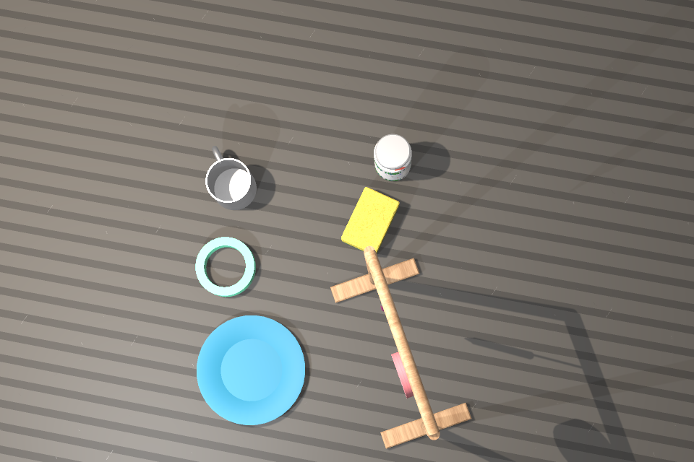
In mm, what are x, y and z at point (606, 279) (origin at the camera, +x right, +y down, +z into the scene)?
(466, 88, 1992)

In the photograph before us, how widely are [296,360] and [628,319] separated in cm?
59.7

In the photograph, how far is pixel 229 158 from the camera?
1.971m

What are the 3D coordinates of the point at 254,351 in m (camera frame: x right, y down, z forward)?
(-0.166, 0.217, 1.997)

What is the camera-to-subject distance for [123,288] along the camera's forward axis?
2.028m

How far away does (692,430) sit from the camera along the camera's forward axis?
194.7 cm

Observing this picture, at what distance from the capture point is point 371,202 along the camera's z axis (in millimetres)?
1995

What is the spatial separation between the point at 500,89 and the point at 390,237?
34.4 cm

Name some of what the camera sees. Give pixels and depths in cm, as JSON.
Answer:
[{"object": "mug", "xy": [230, 182], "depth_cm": 204.4}, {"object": "jar", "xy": [392, 157], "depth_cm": 192.8}]

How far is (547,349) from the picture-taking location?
1.978 metres

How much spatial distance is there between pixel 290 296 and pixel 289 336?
0.247ft

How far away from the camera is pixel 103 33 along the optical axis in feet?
6.892

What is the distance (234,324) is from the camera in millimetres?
1995

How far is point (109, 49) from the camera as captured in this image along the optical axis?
209.5cm

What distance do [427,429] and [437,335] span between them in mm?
449
